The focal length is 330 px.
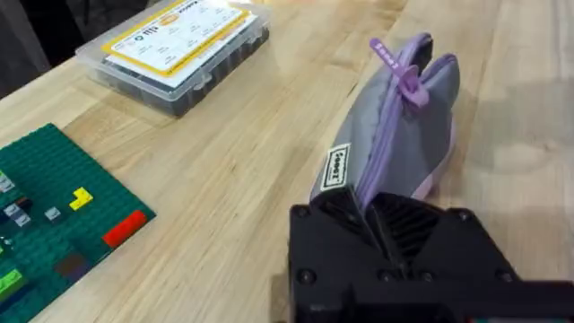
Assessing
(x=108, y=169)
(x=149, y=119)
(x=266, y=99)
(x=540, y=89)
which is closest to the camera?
(x=108, y=169)

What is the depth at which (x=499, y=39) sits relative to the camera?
47.3 centimetres

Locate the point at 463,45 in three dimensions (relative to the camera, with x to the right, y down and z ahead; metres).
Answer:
(0.250, -0.167, 0.457)

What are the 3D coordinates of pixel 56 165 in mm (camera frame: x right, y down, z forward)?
(-204, 1, 291)

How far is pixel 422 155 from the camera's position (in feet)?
0.765

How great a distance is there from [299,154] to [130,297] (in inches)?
7.21

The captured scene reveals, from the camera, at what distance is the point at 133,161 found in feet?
0.997

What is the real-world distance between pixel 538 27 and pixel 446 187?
389mm

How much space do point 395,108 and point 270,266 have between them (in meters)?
0.146

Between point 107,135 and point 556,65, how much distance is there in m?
0.563

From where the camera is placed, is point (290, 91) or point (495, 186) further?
point (290, 91)

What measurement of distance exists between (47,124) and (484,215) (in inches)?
16.71

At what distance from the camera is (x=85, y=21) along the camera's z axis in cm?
194.7

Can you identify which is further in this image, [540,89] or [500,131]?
[540,89]

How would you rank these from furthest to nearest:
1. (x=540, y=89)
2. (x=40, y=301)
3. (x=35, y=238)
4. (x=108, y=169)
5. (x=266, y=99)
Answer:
(x=540, y=89) > (x=266, y=99) > (x=108, y=169) > (x=35, y=238) > (x=40, y=301)

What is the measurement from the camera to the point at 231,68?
39.1cm

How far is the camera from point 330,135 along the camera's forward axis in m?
0.337

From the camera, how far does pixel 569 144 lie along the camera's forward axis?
0.348m

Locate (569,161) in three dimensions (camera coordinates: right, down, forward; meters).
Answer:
(0.291, -0.004, 0.333)

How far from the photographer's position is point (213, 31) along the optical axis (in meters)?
0.377

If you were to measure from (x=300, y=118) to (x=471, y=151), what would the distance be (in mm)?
178

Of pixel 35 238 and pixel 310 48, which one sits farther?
pixel 310 48

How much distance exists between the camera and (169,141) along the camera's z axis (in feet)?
1.053
